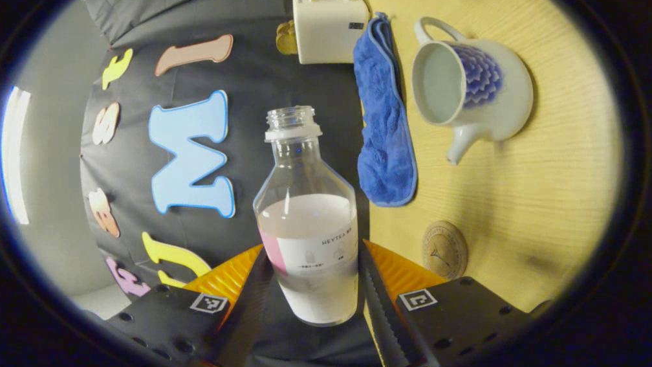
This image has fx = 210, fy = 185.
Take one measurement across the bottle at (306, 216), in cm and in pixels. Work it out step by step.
True span ≈ 5.2 cm
Opposite edges: (257, 221), (356, 211)
Span in the image = √((356 − 257)² + (221 − 211)²) = 100 px
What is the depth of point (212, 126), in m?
0.580
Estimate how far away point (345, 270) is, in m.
0.103
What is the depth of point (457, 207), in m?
0.192
